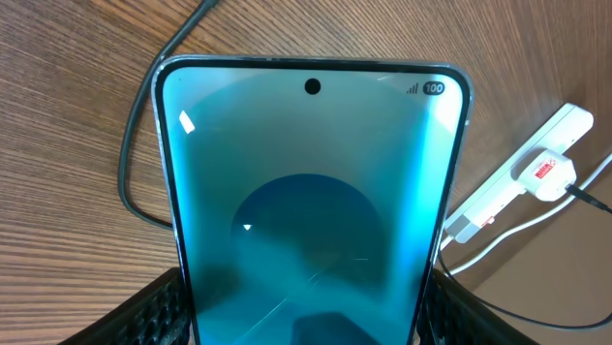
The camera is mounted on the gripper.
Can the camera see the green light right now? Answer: No.
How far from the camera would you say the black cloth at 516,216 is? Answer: Not found.
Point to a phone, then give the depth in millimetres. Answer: 309,193, 75 mm
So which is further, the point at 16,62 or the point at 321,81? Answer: The point at 16,62.
